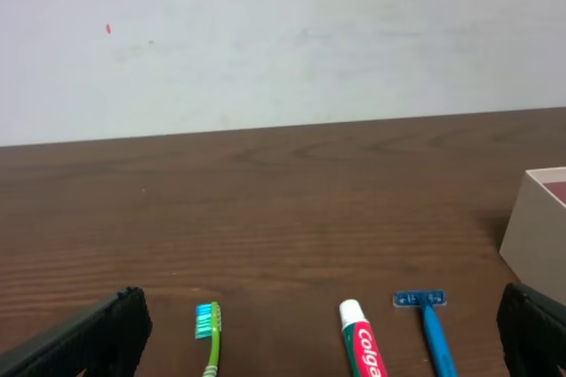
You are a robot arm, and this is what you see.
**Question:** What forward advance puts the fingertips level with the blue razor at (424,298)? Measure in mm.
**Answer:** about 148 mm

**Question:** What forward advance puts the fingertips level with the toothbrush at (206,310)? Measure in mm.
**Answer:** about 145 mm

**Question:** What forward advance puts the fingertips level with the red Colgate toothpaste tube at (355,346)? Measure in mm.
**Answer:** about 104 mm

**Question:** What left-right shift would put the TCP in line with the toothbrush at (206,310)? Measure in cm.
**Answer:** left 8.6 cm

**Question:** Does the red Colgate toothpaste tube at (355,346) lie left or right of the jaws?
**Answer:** right

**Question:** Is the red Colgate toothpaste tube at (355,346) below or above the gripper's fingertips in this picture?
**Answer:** below

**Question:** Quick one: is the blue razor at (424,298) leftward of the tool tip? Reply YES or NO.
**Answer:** NO

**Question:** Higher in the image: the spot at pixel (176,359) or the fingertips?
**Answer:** the fingertips

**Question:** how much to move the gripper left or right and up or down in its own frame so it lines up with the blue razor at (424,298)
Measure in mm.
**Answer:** right 87 mm, down 147 mm

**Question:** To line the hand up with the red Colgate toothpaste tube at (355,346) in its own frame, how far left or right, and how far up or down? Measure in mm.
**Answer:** right 28 mm, down 147 mm

